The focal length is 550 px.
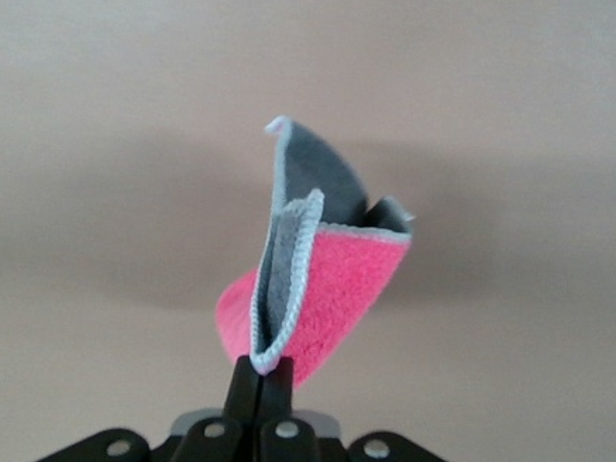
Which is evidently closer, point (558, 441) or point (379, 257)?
point (379, 257)

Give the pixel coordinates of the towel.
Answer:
(313, 275)

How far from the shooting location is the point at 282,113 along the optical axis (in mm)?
433

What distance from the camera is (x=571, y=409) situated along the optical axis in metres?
0.50

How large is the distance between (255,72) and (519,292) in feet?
0.95

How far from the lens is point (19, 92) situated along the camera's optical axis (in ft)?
1.41

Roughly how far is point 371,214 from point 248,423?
0.17m

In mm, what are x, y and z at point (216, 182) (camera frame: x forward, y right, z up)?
(449, -76, 41)

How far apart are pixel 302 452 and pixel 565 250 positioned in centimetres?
41.2

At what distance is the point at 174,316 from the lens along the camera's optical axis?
482 mm

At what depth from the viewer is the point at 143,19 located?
41.3 centimetres

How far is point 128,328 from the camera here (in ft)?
1.59

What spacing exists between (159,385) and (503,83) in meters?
0.39

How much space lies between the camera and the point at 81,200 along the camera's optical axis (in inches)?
17.88

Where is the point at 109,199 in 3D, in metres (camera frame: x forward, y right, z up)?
(0.454, -0.166, 0.027)

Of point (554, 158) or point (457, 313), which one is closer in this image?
point (554, 158)

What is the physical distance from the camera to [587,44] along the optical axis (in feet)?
1.36
